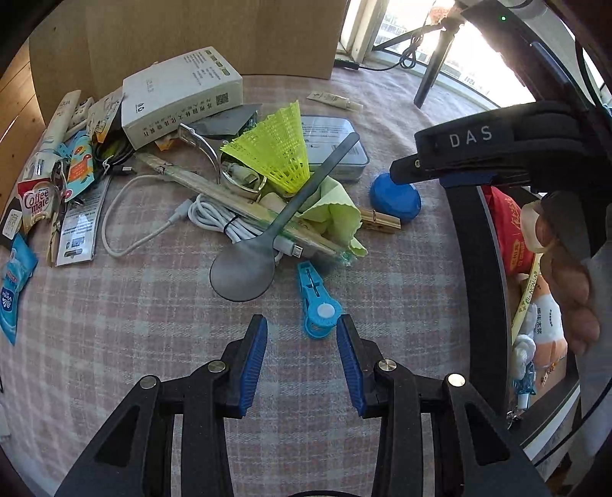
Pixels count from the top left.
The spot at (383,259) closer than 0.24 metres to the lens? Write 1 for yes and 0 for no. 1
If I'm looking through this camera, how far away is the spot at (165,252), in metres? I'd estimate 0.157 metres.
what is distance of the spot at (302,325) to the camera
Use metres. It's 0.155 metres away.
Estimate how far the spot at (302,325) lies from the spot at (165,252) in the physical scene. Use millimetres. Somewhere around 116 millimetres.
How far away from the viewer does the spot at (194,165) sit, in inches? Depth: 7.3 inches.
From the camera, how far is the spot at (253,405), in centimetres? Roughly 13.3 centimetres from the viewpoint.
